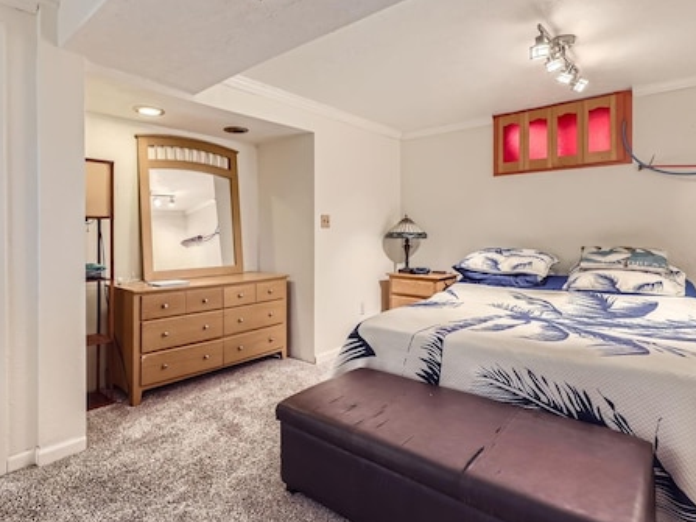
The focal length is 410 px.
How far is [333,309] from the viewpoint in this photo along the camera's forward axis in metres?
3.90

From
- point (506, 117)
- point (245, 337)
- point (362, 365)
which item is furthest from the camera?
point (506, 117)

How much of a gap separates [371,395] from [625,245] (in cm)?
288

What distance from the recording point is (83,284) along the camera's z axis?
201 cm

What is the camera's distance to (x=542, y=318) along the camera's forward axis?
2.57 meters

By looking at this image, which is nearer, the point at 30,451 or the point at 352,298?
the point at 30,451

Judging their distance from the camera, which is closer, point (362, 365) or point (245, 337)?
point (362, 365)

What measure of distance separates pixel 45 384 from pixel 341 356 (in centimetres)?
157

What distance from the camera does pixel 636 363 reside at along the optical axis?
180cm

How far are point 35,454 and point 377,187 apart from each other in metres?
3.60

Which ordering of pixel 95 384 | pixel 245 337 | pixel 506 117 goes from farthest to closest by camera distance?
1. pixel 506 117
2. pixel 245 337
3. pixel 95 384

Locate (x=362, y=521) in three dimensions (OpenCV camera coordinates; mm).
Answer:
(36, 985, 1633)

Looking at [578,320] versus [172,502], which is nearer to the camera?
[172,502]

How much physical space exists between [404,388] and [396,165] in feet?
10.6

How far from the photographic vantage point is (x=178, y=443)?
2.19 metres

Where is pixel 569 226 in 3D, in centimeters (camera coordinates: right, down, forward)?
(190, -32, 394)

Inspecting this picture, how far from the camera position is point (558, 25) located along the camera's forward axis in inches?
94.6

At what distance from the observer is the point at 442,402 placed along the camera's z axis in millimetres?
1858

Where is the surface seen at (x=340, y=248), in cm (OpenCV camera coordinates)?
(-11, -13, 394)

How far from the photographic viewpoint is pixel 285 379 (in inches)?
128

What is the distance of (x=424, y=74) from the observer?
3010mm

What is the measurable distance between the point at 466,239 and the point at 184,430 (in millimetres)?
3247

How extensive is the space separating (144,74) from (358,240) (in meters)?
2.50
